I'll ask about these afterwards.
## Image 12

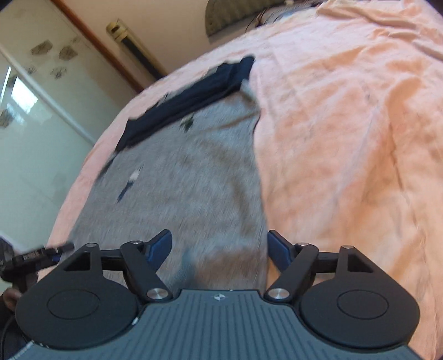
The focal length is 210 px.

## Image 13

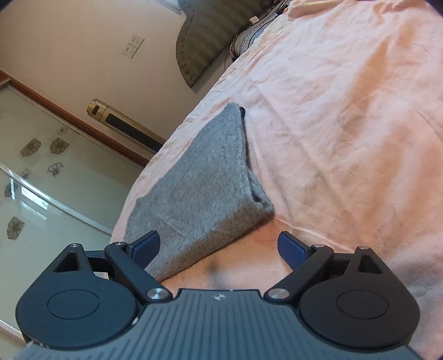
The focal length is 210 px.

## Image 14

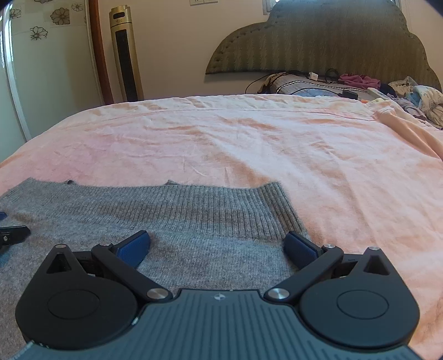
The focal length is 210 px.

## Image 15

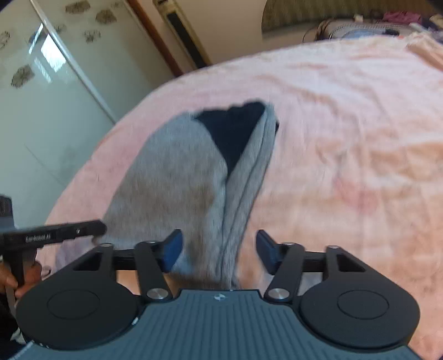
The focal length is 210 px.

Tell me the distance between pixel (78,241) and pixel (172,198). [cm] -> 24.7cm.
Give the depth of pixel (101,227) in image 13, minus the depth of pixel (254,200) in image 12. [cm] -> 87.0cm.
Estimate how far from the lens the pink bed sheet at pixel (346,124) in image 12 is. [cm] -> 17.1cm.
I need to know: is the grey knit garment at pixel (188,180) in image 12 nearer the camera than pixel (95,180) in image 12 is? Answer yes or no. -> Yes.
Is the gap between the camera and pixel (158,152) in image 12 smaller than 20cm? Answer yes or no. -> No.
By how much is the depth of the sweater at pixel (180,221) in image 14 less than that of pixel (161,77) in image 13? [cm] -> 111.0cm.
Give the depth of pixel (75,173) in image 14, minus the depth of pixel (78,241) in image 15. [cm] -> -4.8cm.
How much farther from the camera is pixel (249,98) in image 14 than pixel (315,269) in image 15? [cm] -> 40.9cm.
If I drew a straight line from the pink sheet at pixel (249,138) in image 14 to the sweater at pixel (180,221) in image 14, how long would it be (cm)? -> 18.3cm.
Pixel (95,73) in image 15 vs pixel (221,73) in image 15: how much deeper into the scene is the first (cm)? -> 31.4cm.
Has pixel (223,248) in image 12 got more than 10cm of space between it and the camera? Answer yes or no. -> Yes.
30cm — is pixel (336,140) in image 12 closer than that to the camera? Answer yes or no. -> Yes.
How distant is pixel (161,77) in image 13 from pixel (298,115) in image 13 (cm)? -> 136.9cm.
